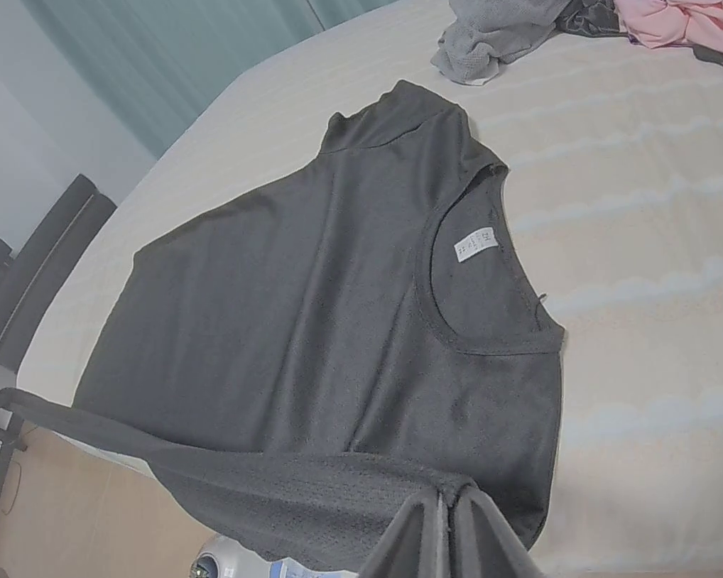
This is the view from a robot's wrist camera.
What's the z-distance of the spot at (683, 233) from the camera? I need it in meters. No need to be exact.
0.18 m
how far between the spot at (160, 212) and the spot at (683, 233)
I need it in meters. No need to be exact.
0.84 m
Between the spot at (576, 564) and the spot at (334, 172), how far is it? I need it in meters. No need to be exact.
0.41 m
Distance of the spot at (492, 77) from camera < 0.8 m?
yes
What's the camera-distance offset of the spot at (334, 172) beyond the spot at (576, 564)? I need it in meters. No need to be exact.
0.28 m
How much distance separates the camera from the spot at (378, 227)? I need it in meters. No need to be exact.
0.32 m
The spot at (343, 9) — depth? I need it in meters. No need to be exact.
1.41 m
